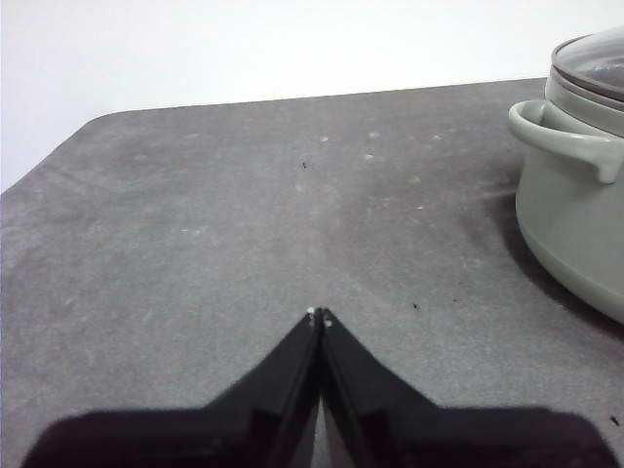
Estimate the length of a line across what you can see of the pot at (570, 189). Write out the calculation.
Actual size ≈ 16.5 cm
Edges: (566, 43), (566, 286)
Size in the image = 286 - 43 = 243 px
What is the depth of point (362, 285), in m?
0.33
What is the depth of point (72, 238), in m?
0.41
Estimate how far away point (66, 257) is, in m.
0.38
